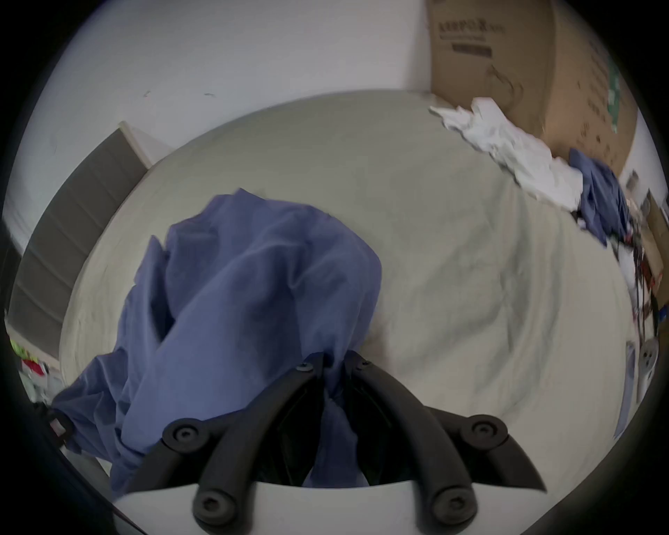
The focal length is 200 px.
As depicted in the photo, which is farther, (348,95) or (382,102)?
(348,95)

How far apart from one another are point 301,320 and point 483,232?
0.20 meters

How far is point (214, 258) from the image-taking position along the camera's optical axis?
0.636 feet

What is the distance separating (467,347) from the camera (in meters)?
0.12

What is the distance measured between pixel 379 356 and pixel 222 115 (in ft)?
3.48

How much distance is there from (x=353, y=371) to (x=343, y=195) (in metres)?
0.19

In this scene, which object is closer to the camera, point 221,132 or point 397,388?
point 397,388

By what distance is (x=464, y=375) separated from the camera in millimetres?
111

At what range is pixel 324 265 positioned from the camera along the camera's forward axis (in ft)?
0.47

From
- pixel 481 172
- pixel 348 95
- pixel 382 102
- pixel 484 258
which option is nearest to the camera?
pixel 484 258

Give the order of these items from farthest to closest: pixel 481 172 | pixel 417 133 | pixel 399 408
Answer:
1. pixel 417 133
2. pixel 481 172
3. pixel 399 408

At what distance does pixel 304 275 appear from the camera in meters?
0.15

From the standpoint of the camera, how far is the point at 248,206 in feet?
0.72

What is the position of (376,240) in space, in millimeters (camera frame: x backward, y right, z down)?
(-181, 39, -26)

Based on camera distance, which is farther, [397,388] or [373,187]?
[373,187]

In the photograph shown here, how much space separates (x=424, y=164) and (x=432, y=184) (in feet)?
0.16

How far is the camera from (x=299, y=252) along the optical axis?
159 millimetres

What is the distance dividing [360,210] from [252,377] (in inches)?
7.13

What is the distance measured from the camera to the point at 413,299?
14.8cm

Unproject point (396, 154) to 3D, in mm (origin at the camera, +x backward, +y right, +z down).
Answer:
(-254, 92, -168)

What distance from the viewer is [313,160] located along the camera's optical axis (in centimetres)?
27.3

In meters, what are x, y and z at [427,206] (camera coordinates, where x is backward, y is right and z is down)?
(-0.194, 0.100, -0.067)

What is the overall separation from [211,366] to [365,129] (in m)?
0.42
